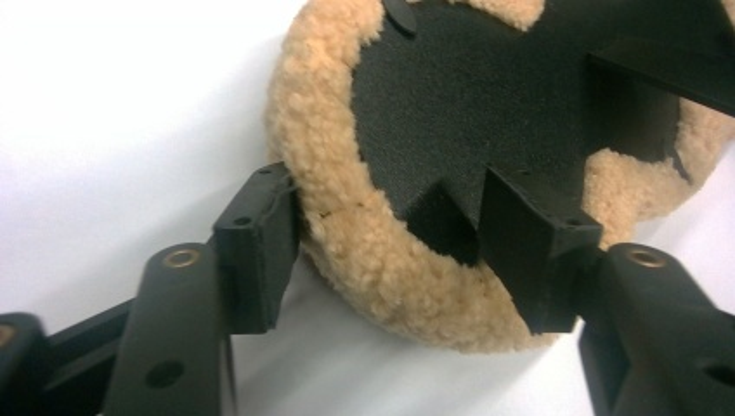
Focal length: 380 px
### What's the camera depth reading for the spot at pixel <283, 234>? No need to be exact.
8 cm.

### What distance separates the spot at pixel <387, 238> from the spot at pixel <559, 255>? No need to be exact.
4 cm.

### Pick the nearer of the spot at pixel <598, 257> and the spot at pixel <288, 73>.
The spot at pixel <598, 257>.

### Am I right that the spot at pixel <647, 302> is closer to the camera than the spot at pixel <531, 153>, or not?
Yep.

